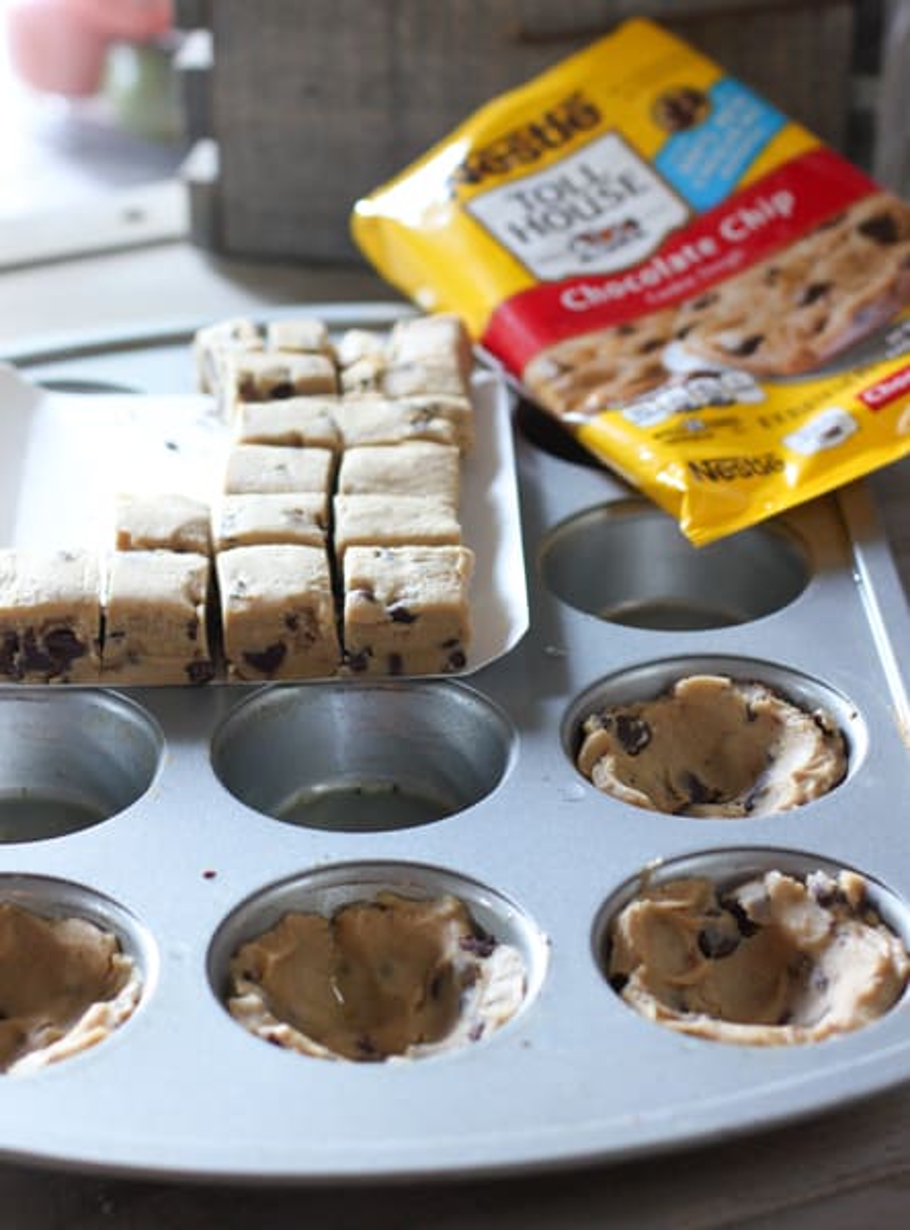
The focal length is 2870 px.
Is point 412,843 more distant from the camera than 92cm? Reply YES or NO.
NO.

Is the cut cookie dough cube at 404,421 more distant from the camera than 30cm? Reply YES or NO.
YES.

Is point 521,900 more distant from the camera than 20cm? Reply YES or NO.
YES.

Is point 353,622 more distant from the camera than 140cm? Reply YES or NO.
NO.

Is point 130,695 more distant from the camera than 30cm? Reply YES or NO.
YES.

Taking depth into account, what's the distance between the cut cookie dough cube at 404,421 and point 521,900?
About 15.4cm.

